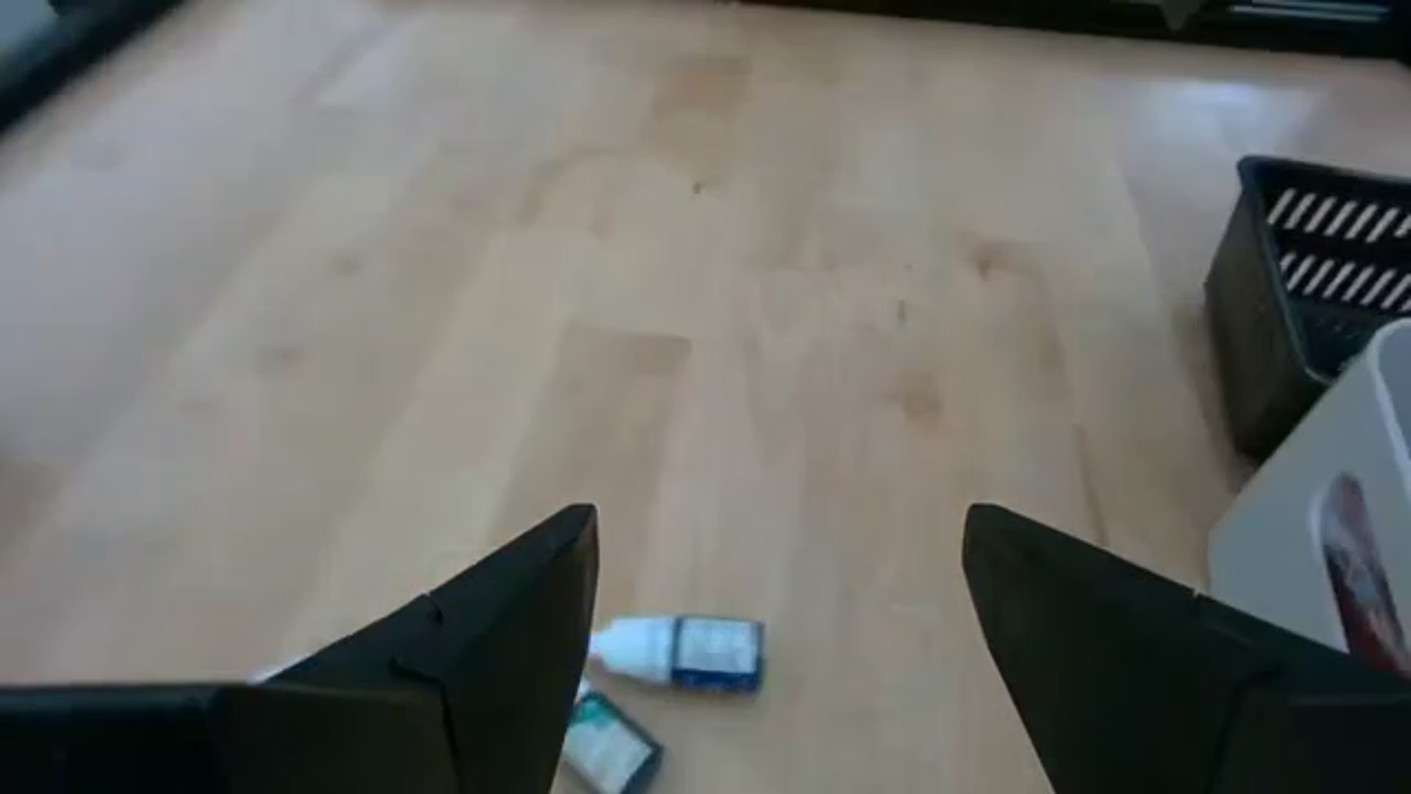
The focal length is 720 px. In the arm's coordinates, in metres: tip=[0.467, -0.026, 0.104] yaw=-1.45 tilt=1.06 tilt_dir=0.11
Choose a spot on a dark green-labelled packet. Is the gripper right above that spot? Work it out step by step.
Dark green-labelled packet: at (600, 746)
Going straight down, the gripper lands at: (739, 732)
Gap right in the image: about -0.034 m
Gap up in the image: about -0.008 m
Image right, in the arm's axes = (cos(yaw), sin(yaw)) = (cos(-1.45), sin(-1.45)) = (0.121, -0.993)
Image up, in the arm's axes = (-sin(yaw), cos(yaw)) = (0.993, 0.121)
Move = gap right * image right + gap up * image up = -0.034 * (0.121, -0.993) + (-0.008) * (0.993, 0.121) = (-0.012, 0.033) m
New position = tip + move = (0.467, -0.026) + (-0.012, 0.033) = (0.455, 0.007) m
Length of the move = sqrt((-0.012)^2 + 0.033^2) = 0.035 m
Lined up (within 0.02 m)? 0.035 >= 0.02, so no
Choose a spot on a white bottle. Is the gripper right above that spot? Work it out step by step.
White bottle: at (677, 649)
Going straight down, the gripper lands at: (739, 732)
Gap right in the image: about -0.016 m
Gap up in the image: about 0.016 m
Image right, in the arm's axes = (cos(yaw), sin(yaw)) = (cos(-1.45), sin(-1.45)) = (0.121, -0.993)
Image up, in the arm's axes = (-sin(yaw), cos(yaw)) = (0.993, 0.121)
Move = gap right * image right + gap up * image up = -0.016 * (0.121, -0.993) + 0.016 * (0.993, 0.121) = (0.014, 0.018) m
New position = tip + move = (0.467, -0.026) + (0.014, 0.018) = (0.481, -0.008) m
Length of the move = sqrt(0.014^2 + 0.018^2) = 0.023 m
Lined up (within 0.02 m)? 0.023 >= 0.02, so no
